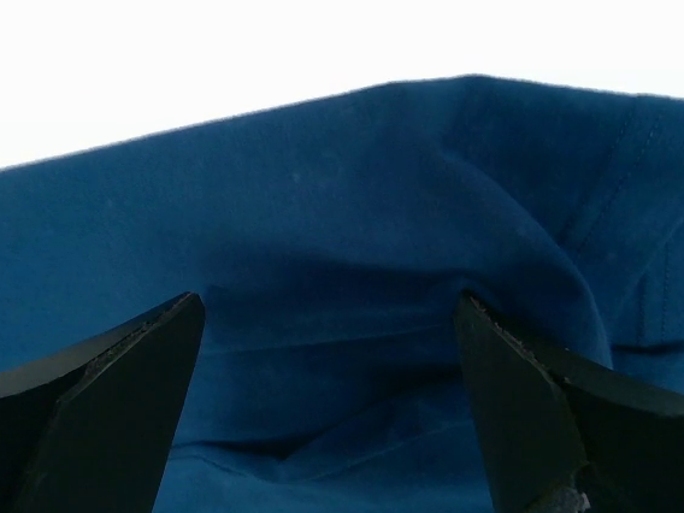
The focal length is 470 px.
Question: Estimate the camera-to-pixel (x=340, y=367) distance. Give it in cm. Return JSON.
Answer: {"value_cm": 16.1}

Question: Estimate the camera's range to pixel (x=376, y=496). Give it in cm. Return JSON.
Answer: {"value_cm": 16.9}

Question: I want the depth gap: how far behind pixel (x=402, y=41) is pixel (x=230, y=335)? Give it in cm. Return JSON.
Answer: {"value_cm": 3.2}

